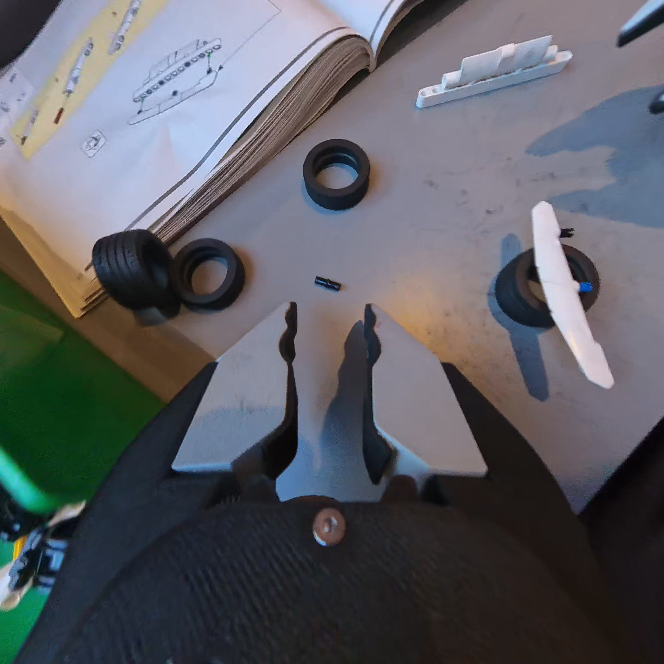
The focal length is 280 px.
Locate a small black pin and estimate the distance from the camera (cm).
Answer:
(327, 283), 17.2 cm

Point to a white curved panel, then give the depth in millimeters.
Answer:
[566,293], 137 millimeters

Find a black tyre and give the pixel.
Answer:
(521, 298)

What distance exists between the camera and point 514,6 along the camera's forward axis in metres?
0.205

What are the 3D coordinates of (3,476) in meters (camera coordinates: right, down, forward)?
(-0.082, 0.036, 0.069)

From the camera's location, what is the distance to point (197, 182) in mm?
174

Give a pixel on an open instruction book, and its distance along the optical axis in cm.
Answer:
(162,89), 17.7 cm

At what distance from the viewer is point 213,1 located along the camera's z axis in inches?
6.91

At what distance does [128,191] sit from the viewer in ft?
0.570

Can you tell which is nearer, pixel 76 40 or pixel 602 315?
pixel 602 315

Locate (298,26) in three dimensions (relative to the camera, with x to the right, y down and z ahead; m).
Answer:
(-0.020, -0.183, 0.167)

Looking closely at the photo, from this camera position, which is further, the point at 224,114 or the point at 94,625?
the point at 224,114

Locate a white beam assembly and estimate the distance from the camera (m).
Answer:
[494,73], 0.184 m

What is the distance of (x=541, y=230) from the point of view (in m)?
0.148

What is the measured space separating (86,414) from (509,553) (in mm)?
144

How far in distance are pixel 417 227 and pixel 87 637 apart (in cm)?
20.0

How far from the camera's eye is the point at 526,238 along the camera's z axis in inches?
6.85

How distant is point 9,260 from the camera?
0.634 feet

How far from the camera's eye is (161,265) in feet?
0.572

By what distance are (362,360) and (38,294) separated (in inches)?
8.68

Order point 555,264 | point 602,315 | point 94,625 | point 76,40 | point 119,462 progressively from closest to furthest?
point 94,625 → point 119,462 → point 555,264 → point 602,315 → point 76,40

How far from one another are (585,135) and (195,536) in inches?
11.27
